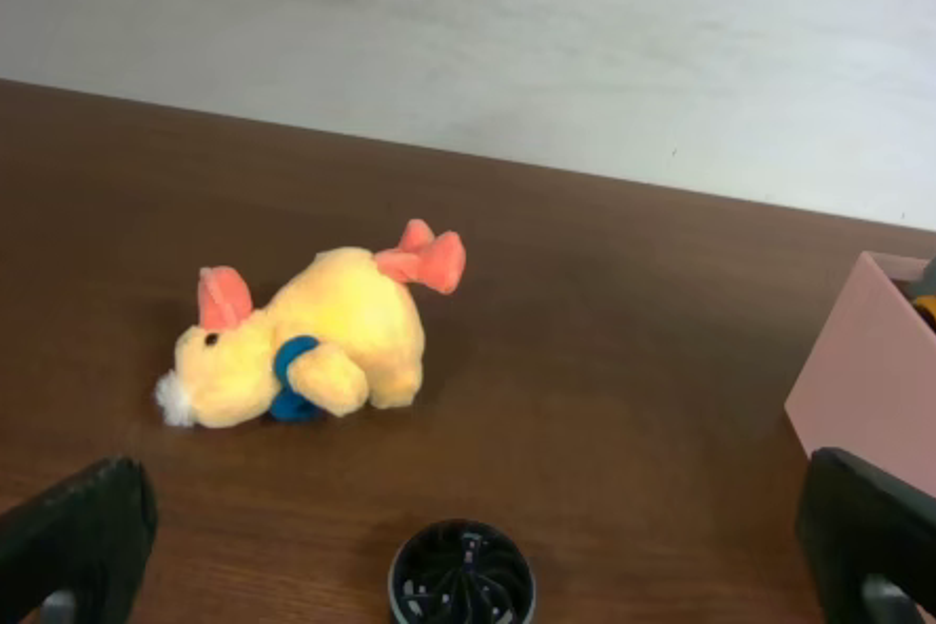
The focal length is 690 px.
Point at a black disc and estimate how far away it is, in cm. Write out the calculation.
Position in the image: (462, 578)
Opposite edges: (391, 571), (530, 571)
Size in the image = 530 - 391 = 139 px
Real size ~ 5.0 cm
Depth = focal length * real size / size in the image = 690 * 5.0 / 139 = 24.8 cm
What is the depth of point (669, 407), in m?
0.366
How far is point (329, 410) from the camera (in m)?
0.304
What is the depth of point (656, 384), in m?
0.382
